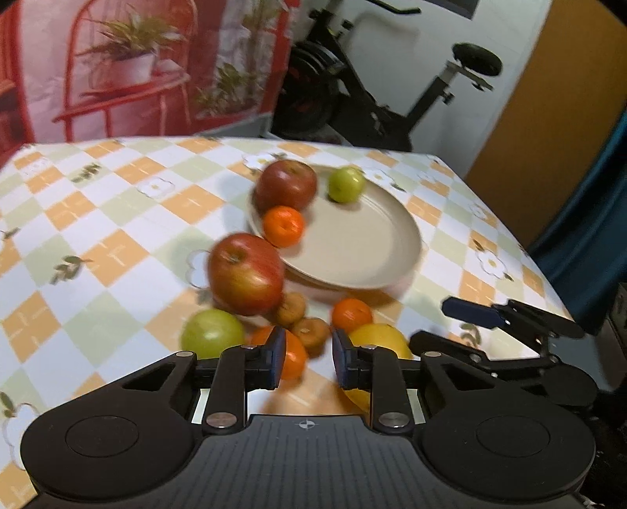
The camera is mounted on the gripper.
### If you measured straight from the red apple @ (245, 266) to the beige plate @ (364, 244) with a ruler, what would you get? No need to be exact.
Around 6 inches, point to point.

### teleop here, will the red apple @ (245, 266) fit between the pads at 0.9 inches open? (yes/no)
No

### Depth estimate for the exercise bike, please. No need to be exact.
The exercise bike sits about 47 inches away.

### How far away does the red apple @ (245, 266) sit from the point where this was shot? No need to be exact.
Roughly 8 inches.

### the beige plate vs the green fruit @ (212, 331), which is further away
The beige plate is further away.

